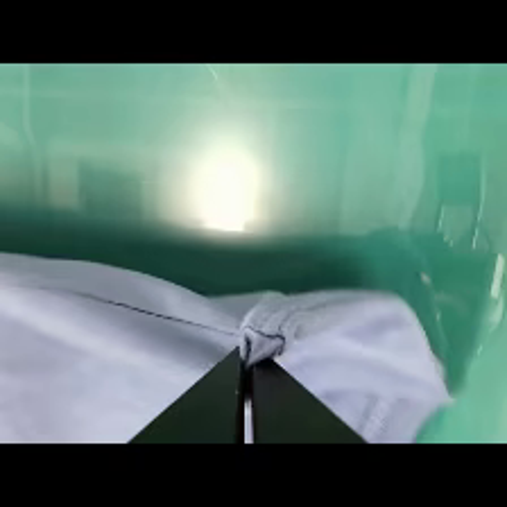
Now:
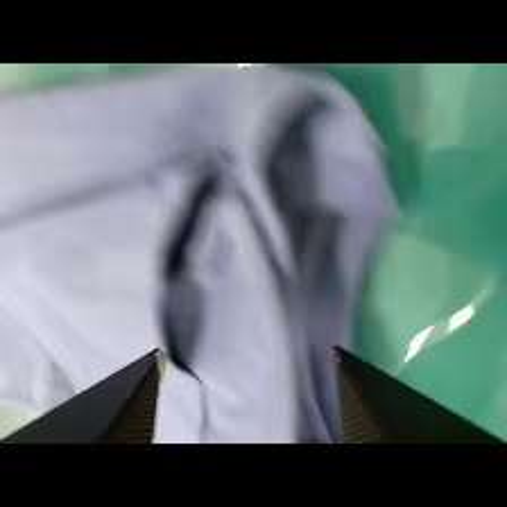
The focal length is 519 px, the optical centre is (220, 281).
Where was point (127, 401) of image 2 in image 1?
on the gripper
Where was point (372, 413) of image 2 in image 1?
on the gripper
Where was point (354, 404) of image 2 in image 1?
on the gripper
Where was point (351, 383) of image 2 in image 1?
on the gripper
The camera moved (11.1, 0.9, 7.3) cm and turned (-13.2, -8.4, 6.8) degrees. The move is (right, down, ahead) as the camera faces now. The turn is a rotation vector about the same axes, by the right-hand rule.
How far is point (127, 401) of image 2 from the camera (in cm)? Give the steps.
In image 1: it moves with the camera, so can't triangulate
Depth ≈ 12.7 cm
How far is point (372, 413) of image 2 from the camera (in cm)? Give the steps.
In image 1: it moves with the camera, so can't triangulate
Depth ≈ 13.6 cm
